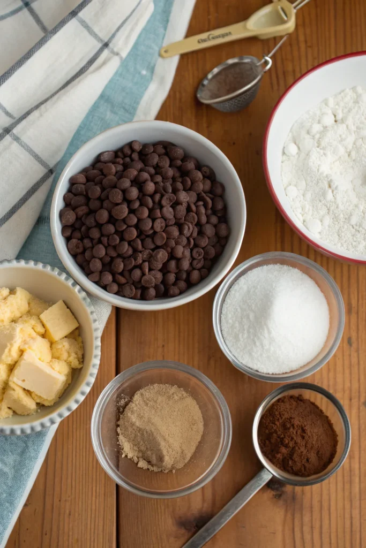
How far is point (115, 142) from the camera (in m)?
0.725
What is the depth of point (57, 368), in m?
0.695
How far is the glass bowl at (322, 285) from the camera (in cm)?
75.1
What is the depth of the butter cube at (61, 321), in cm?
69.8
